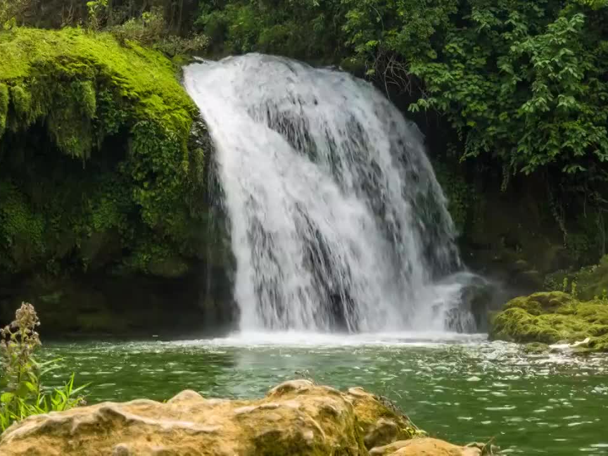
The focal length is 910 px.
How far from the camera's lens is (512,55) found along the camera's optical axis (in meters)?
18.1

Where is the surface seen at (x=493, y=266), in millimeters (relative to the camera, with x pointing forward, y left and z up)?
(18714, -3890, -802)

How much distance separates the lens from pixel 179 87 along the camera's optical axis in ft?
52.7

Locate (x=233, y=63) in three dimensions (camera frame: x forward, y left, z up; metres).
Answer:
(18.70, 1.46, 3.39)

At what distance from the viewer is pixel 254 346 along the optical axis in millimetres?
12642

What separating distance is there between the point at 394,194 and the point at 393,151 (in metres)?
1.06

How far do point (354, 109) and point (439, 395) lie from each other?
35.7 feet

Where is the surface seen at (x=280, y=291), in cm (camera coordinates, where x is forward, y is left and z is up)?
(1532, 40, -107)

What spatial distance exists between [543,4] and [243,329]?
9.50 metres

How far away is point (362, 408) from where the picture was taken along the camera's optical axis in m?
5.02

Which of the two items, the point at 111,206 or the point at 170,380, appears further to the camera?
the point at 111,206

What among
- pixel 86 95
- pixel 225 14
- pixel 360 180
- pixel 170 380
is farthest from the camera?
pixel 225 14

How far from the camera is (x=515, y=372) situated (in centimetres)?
941

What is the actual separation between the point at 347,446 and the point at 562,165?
1582cm

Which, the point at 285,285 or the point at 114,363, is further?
the point at 285,285

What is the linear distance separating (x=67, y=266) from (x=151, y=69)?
12.6 feet

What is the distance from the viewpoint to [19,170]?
49.9 ft

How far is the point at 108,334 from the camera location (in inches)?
624

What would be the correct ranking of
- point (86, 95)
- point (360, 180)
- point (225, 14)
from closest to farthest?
point (86, 95), point (360, 180), point (225, 14)

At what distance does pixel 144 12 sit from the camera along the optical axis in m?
19.7

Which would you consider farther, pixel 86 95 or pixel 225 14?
pixel 225 14

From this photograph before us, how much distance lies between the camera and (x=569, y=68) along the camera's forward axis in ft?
56.9

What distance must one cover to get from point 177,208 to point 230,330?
227 cm
